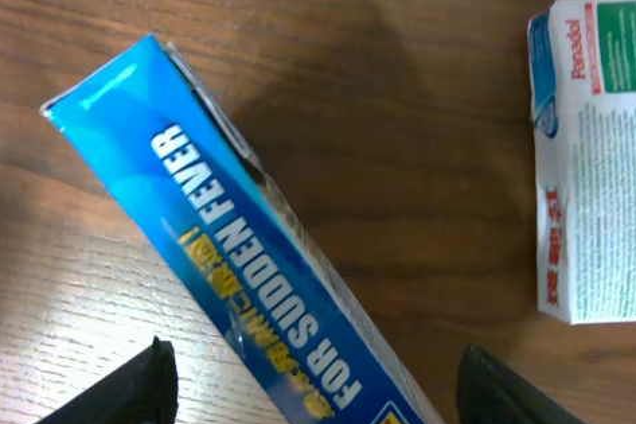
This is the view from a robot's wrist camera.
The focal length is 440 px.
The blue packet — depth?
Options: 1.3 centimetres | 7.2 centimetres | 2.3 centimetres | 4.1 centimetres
7.2 centimetres
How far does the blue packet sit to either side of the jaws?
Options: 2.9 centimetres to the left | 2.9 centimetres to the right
2.9 centimetres to the left
